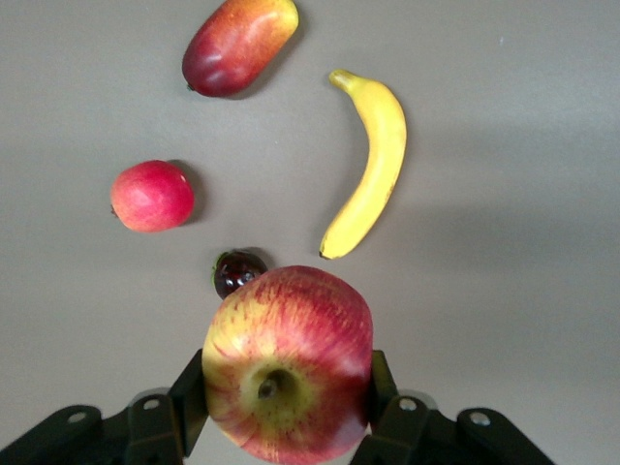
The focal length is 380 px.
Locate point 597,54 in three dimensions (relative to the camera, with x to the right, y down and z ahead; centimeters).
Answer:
(26.4, -16.9, 34.7)

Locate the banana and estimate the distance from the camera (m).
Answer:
(370, 165), 0.361 m

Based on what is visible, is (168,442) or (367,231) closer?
(168,442)

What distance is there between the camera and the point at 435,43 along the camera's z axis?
14.14 inches

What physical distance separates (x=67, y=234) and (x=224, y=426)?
1.404 ft

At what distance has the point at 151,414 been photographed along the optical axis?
0.354ft

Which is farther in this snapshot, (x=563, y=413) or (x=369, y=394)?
(x=563, y=413)

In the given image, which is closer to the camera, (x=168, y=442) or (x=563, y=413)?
(x=168, y=442)

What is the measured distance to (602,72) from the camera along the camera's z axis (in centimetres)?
35.0

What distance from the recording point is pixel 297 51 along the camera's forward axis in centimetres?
37.5

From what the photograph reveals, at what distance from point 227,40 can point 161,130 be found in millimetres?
137

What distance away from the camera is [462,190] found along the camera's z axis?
1.287 feet

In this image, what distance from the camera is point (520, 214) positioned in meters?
0.39

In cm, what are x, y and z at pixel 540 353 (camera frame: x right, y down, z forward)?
(26.2, 13.5, 43.0)

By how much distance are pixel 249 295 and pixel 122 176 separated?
0.971ft

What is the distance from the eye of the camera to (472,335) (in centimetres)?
43.4

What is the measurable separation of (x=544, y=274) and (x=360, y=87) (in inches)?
11.05

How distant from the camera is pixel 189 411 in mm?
127
